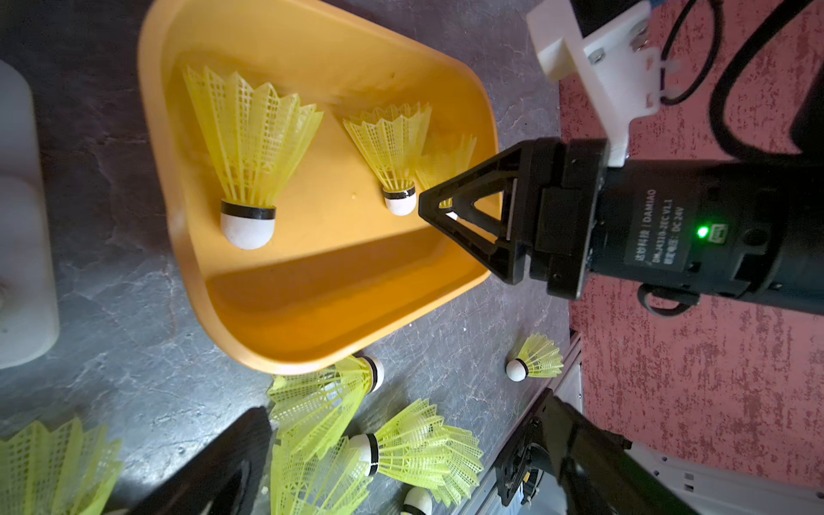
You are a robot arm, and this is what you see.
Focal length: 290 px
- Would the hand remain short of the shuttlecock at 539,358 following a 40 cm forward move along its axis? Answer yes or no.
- No.
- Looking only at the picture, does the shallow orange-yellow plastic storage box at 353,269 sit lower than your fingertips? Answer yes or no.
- No.
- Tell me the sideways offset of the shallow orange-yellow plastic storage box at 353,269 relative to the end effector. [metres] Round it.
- From here, 0.04 m left.
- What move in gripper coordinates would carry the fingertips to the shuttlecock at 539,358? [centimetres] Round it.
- The gripper should go 19 cm right, 23 cm down and 25 cm forward.
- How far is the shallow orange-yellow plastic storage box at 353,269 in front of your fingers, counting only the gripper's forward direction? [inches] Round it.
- It's 5 in.
